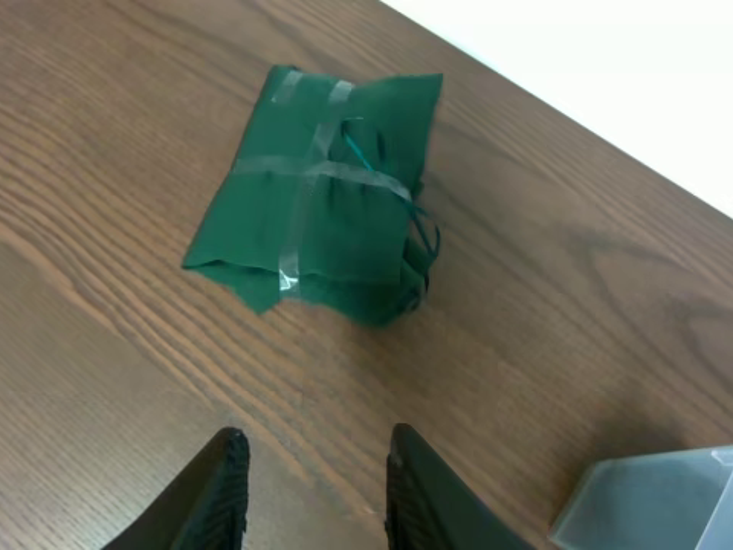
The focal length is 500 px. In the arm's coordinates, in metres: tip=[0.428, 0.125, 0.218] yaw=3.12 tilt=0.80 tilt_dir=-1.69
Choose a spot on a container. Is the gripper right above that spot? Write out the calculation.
Container: at (701, 498)
Going straight down, the gripper lands at: (265, 451)
Gap right in the picture ≈ 0.184 m
Gap up in the picture ≈ -0.018 m
Picture right, in the arm's axes = (cos(yaw), sin(yaw)) = (cos(3.12), sin(3.12)) = (-1.000, 0.022)
Picture up, in the arm's axes = (-sin(yaw), cos(yaw)) = (-0.022, -1.000)
Move = gap right × picture right + gap up × picture up = 0.184 × (-1.000, 0.022) + (-0.018) × (-0.022, -1.000) = (-0.184, 0.022) m
Goal = tip + move = (0.428, 0.125) + (-0.184, 0.022) = (0.244, 0.147) m
Length of the move = √((-0.184)² + 0.022²) = 0.185 m
Lined up (within 0.02 m)? 0.185 ≥ 0.02, so no
